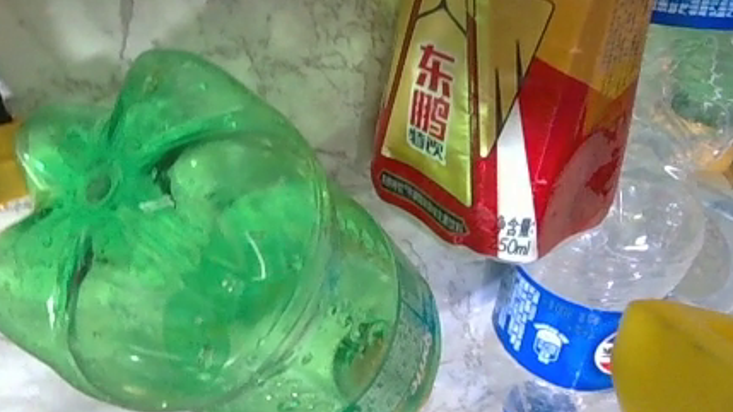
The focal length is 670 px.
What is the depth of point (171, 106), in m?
0.117
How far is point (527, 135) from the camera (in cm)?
15.4
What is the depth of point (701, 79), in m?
0.195
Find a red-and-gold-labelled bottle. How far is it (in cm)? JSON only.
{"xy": [518, 52], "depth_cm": 14.8}
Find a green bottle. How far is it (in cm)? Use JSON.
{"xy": [200, 300], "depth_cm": 10.9}
